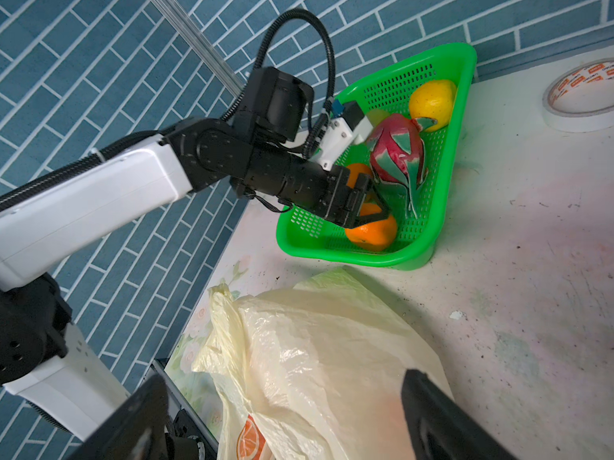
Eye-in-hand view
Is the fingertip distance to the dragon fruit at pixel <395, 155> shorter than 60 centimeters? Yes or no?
yes
